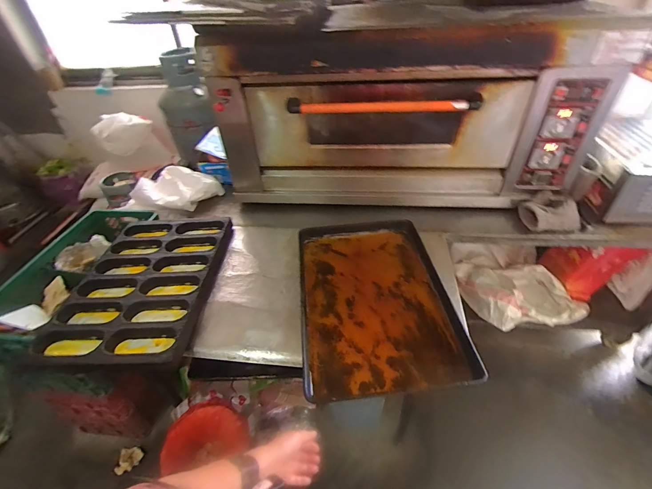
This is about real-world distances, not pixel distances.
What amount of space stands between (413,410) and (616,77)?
126.9 centimetres

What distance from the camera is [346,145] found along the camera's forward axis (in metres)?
1.270

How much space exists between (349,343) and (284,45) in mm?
915

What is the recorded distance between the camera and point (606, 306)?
1.544 meters

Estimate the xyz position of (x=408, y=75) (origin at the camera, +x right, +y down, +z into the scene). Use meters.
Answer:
(0.260, -0.532, 1.021)

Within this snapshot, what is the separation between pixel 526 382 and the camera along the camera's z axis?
139.3 cm

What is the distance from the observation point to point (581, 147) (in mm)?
1104

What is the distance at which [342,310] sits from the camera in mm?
909

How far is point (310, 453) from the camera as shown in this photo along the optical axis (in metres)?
0.628

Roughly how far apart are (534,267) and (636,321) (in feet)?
1.543

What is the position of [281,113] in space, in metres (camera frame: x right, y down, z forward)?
(-0.161, -0.471, 1.164)

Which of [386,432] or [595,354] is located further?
[595,354]

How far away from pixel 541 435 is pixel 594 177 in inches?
39.31

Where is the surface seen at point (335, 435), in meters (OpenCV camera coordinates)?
(0.038, 0.768, 1.303)

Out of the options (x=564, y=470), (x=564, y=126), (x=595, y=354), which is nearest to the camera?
(x=564, y=126)

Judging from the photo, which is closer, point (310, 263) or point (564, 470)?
point (310, 263)

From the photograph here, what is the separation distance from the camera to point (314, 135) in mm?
1220

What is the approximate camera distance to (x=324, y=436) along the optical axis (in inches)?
51.40

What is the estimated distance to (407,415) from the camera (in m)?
1.235

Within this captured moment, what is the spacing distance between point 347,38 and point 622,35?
2.463 feet

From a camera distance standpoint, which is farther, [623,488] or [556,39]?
[623,488]

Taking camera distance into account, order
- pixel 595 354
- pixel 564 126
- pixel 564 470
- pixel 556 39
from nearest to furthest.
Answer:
pixel 556 39 < pixel 564 126 < pixel 564 470 < pixel 595 354

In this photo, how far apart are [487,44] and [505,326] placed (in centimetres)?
110.1
